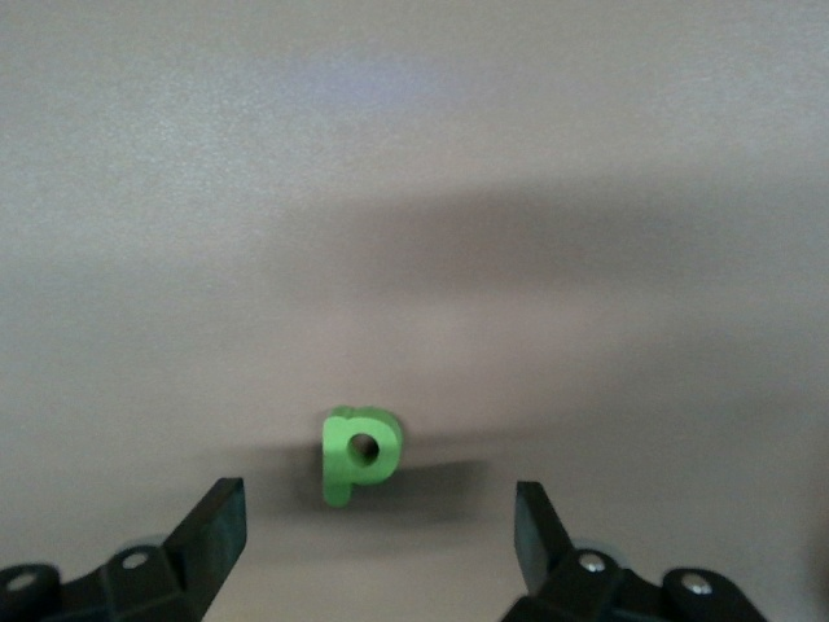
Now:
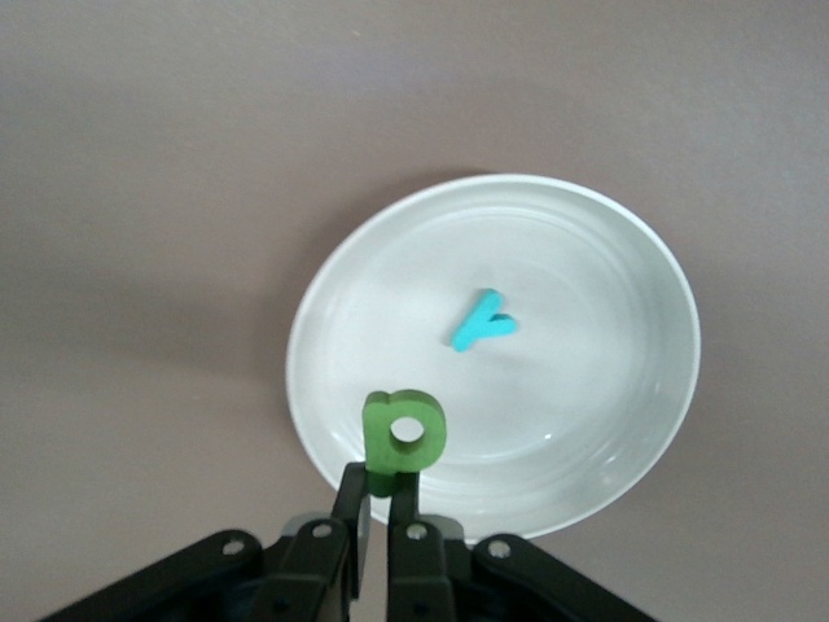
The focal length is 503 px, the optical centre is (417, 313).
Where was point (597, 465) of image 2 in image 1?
out of view
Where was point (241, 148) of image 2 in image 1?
[756, 416]
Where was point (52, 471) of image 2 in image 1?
out of view
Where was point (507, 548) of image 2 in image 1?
on the gripper
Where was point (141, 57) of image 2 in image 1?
[611, 357]
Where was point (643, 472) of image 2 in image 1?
out of view
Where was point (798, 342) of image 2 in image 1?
out of view
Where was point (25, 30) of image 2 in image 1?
[467, 381]
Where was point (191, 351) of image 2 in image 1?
out of view
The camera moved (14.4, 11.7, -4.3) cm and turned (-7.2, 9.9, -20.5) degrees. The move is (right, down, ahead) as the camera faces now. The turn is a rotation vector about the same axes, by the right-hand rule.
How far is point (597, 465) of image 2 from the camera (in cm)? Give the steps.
Match in image 1: out of view, so can't triangulate
Estimated depth ~ 27.5 cm
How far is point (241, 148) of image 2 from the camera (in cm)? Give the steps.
Match in image 1: (756, 416)
Lens distortion: small
With the camera's turn undone = (756, 416) rotated by (7.2, -9.9, 20.5) degrees = (597, 431)
Shift in x = 597 - 241 = 356 px
Pixels from centre = 597 - 417 = 180 px
Depth = (focal length * move right - pixels from centre * move ahead) / shift = (503 * 14.4 - 180 * (-4.3)) / 356 = (7243.2 - (-774)) / 356 = 8017.2 / 356 = 22.5 cm
